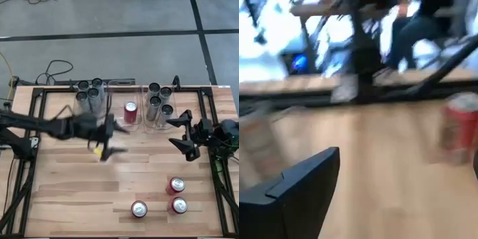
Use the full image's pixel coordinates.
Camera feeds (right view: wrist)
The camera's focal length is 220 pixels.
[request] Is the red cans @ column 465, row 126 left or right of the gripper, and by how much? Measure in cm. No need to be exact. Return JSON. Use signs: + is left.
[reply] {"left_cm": -11}
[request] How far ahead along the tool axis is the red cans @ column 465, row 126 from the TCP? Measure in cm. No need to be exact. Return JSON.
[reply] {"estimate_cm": 22}
